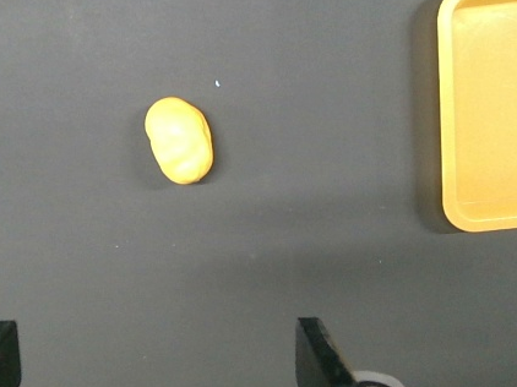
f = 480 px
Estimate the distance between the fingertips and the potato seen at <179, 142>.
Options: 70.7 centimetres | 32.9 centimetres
32.9 centimetres

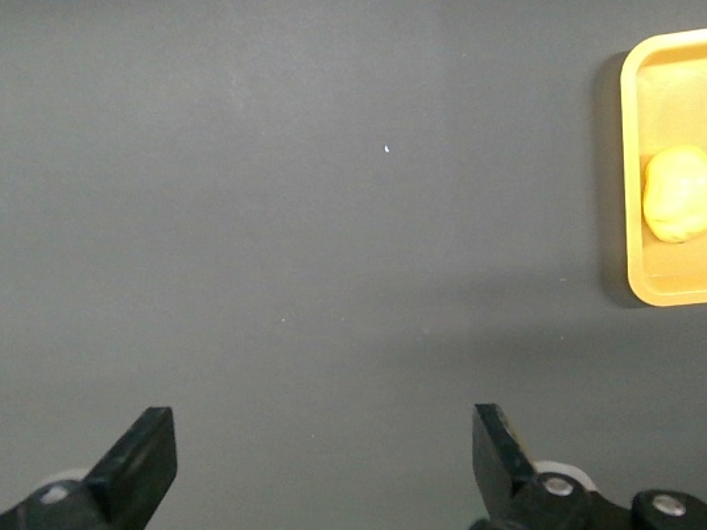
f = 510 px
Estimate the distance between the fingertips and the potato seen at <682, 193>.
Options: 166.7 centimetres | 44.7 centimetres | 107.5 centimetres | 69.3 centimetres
44.7 centimetres

